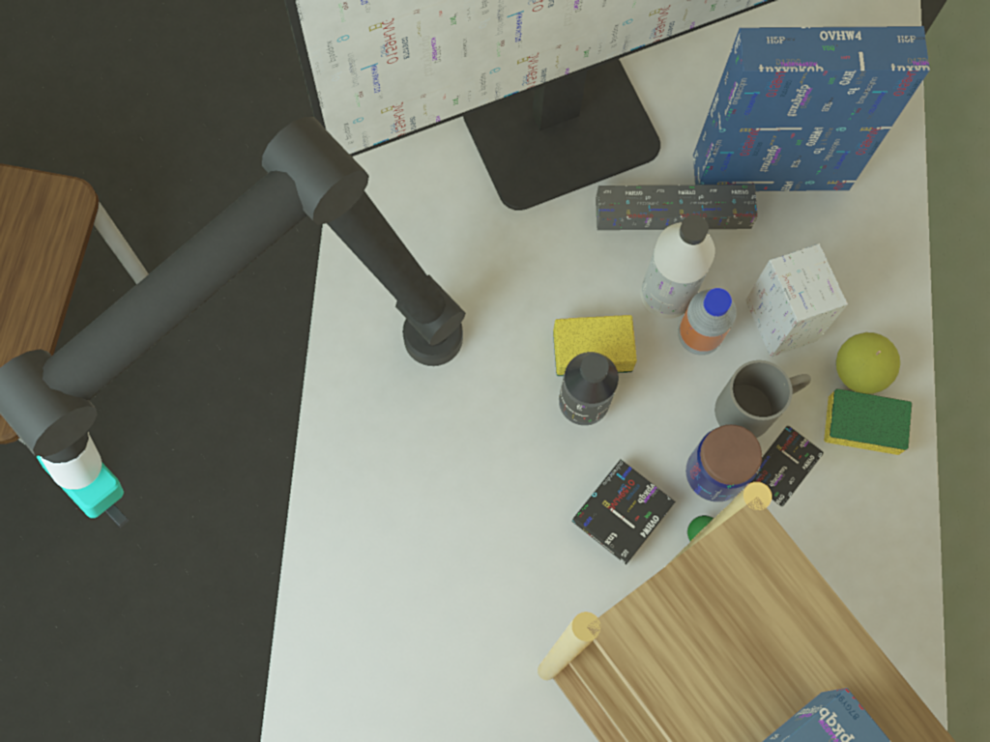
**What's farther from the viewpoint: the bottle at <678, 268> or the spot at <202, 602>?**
the spot at <202, 602>

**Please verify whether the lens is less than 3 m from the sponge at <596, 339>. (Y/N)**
Y

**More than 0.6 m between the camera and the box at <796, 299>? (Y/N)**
Y

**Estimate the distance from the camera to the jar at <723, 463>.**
1.35 m

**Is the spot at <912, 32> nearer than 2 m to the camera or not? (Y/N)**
Y

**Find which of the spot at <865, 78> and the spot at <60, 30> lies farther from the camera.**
the spot at <60, 30>

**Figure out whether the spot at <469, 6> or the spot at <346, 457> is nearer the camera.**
the spot at <469, 6>

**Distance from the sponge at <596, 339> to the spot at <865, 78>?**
0.41 m

